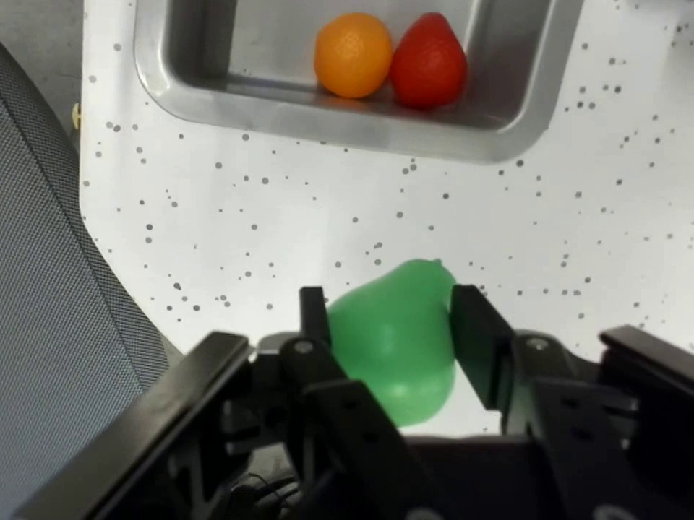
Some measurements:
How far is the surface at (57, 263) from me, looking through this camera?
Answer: I'd say 34.4 cm.
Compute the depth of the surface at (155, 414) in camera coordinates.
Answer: Roughly 9.7 cm.
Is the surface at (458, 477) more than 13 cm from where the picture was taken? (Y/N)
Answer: N
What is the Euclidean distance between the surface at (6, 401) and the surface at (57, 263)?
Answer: 11.4 cm or so.
